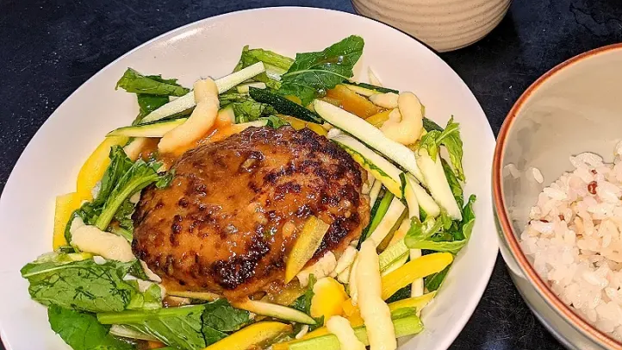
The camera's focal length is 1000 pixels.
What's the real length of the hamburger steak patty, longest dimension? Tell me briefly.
I'd put the hamburger steak patty at 0.098 m.

